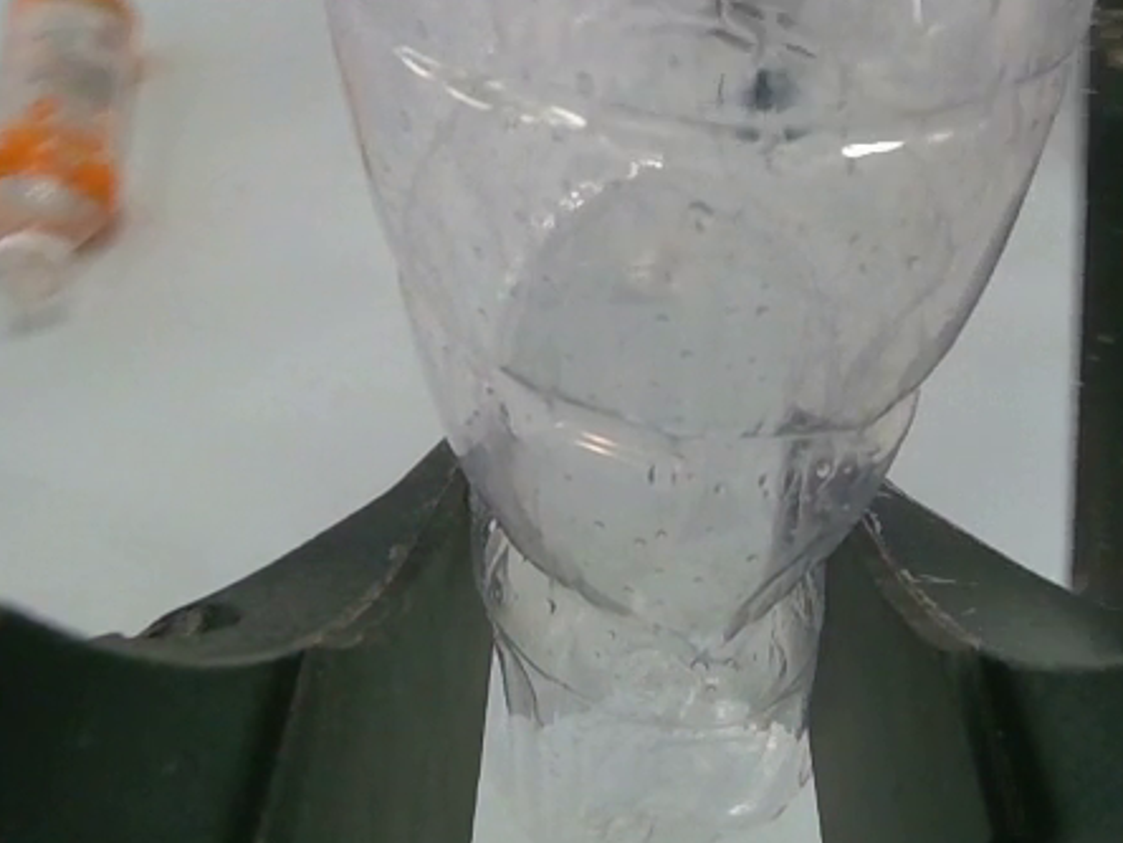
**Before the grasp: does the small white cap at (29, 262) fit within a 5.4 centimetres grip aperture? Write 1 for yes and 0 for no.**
1

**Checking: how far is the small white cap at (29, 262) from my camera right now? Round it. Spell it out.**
forty-four centimetres

